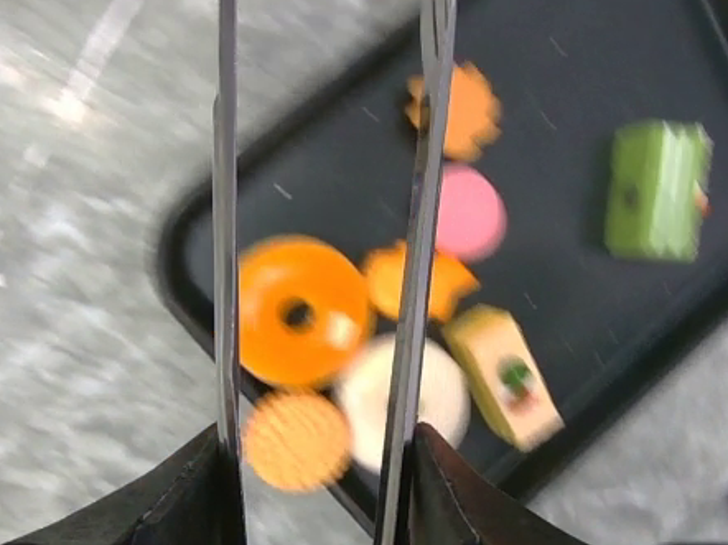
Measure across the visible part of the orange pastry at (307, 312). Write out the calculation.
Actual size: about 6.7 cm
Endpoints: (305, 237), (309, 385)
Size in the image = sqrt((309 - 305)^2 + (385 - 237)^2) = 148 px
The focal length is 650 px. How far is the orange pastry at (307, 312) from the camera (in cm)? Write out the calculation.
Depth = focal length * actual size / size in the image = 650 * 6.7 / 148 = 29.4 cm
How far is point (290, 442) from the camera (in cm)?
29.4
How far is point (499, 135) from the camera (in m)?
0.335
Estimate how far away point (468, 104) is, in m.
0.311
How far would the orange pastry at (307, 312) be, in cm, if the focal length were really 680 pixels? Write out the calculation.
Depth = focal length * actual size / size in the image = 680 * 6.7 / 148 = 30.8 cm
